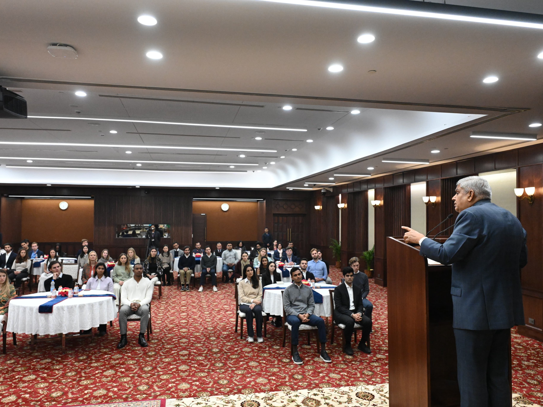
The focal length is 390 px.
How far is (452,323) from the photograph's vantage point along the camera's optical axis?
3259 mm

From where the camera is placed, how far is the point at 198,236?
802 inches

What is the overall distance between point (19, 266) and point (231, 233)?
1144 cm

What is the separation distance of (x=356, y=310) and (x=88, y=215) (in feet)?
58.0

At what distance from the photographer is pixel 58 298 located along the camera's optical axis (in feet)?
20.7

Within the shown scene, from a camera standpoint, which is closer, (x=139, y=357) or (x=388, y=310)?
(x=388, y=310)

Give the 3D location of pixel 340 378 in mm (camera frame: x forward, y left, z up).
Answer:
(5151, -909, -2300)

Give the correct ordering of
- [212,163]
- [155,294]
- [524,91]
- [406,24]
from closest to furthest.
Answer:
1. [406,24]
2. [524,91]
3. [155,294]
4. [212,163]

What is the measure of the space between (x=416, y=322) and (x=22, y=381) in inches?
196

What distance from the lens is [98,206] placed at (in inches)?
731

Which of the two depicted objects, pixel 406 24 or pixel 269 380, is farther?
pixel 269 380

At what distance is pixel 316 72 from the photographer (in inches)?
163

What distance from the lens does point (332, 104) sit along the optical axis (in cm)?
540

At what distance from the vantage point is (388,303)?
3.25 meters

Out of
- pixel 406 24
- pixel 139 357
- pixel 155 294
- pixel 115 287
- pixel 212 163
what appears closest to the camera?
pixel 406 24

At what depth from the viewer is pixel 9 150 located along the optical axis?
12.4 metres

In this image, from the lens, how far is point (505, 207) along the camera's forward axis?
936cm

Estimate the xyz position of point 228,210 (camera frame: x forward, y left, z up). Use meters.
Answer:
(21.33, 2.37, -0.41)

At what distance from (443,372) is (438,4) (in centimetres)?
302

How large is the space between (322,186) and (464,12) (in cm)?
1512

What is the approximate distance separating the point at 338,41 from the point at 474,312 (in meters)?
2.38

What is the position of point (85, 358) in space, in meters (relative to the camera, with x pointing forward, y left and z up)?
(5.85, 2.81, -2.33)

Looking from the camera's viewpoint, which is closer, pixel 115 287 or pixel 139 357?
pixel 139 357
